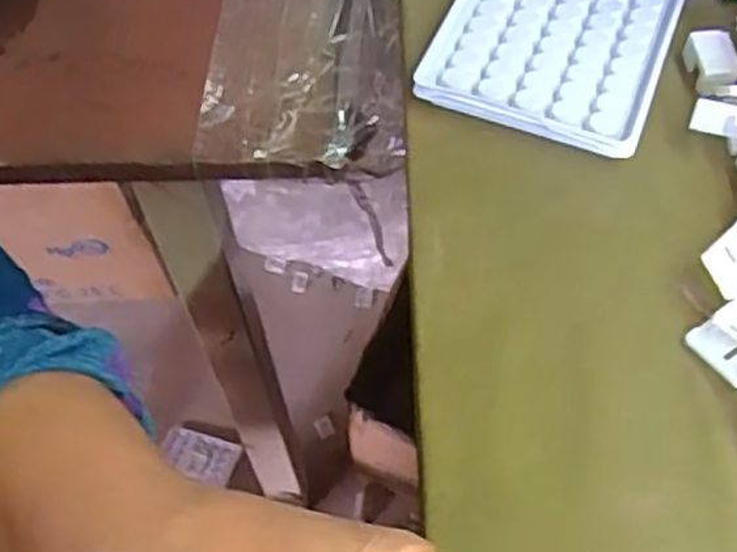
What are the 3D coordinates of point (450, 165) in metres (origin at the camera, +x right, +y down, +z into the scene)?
(0.033, -0.044, 0.347)

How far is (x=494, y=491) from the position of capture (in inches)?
11.12

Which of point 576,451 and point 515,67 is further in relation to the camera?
point 515,67

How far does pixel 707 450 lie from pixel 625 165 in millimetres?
121

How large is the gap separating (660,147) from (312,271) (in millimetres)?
880

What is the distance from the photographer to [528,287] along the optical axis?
12.65 inches

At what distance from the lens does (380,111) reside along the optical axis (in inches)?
16.86

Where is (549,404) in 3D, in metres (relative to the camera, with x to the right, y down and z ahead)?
(0.062, 0.044, 0.295)

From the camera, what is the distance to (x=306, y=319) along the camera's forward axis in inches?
47.10

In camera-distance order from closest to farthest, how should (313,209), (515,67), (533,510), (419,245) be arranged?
(533,510) → (419,245) → (515,67) → (313,209)

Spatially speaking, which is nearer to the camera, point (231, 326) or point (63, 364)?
point (63, 364)

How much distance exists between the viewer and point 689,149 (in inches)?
13.73

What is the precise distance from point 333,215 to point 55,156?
2.156ft

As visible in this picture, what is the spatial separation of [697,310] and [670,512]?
0.078 metres

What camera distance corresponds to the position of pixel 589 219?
33.6 centimetres

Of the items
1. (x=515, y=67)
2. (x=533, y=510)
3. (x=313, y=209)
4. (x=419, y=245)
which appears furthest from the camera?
(x=313, y=209)

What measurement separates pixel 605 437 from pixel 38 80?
32.1 centimetres

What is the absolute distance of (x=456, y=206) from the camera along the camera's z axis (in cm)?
33.6

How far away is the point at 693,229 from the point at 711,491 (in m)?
0.103

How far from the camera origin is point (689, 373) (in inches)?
11.68

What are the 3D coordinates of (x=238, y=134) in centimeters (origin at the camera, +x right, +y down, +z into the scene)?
(-5.9, -6.7, 42.4)

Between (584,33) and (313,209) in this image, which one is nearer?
(584,33)

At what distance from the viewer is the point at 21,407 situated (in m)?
0.275
